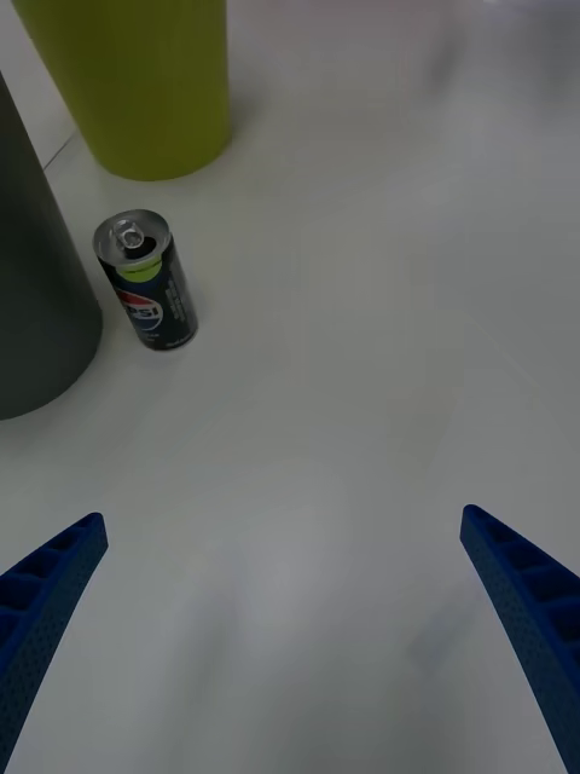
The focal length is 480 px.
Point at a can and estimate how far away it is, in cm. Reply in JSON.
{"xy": [141, 259], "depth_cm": 30.9}
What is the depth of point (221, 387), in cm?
38.1
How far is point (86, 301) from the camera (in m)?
0.375
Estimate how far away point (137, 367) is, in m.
0.391
